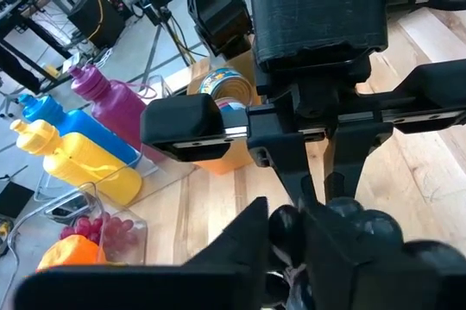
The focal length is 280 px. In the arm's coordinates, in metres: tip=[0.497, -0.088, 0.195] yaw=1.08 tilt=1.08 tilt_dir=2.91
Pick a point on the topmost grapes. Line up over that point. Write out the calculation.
Topmost grapes: at (287, 228)
Spot straight below the gripper: (284, 206)
Offset right in the picture ~ 0.001 m
Offset up in the picture ~ -0.011 m
Picture right, in the arm's axes = (cos(yaw), sin(yaw)) = (cos(1.08), sin(1.08)) = (0.471, 0.882)
Picture up, in the arm's axes = (-sin(yaw), cos(yaw)) = (-0.882, 0.471)
Move = offset right * picture right + offset up * picture up = 0.001 * (0.471, 0.882) + (-0.011) * (-0.882, 0.471) = (0.010, -0.004) m
Target = tip + move = (0.497, -0.088) + (0.010, -0.004) = (0.507, -0.092) m
Distance to move = sqrt(0.010**2 + (-0.004)**2) = 0.011 m
Lined up before the move (within 0.02 m)? 0.011 < 0.02, so yes
